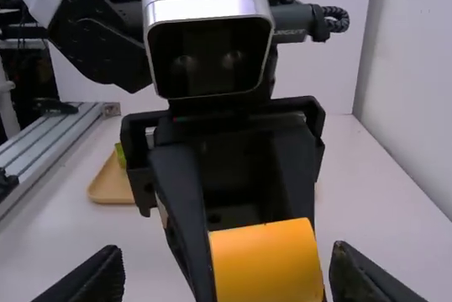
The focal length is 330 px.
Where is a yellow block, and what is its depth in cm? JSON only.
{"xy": [266, 264], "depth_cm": 9.8}
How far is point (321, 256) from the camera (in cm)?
43.3
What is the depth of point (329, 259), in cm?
42.9
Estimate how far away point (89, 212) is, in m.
0.519
